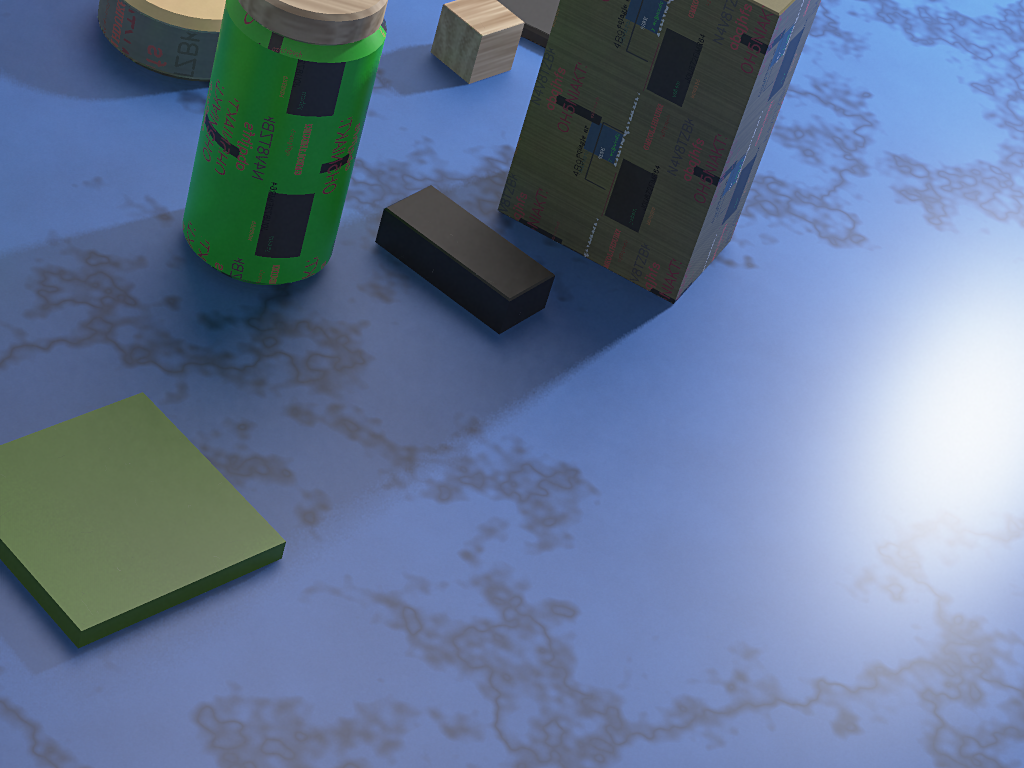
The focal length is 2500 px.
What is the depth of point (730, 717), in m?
0.943
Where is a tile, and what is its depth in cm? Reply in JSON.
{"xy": [122, 519], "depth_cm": 93.1}
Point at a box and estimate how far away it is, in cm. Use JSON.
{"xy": [464, 259], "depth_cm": 108.2}
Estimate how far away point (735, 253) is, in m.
1.169
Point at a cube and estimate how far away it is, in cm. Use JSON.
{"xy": [477, 38], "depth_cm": 120.6}
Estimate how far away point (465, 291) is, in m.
1.084
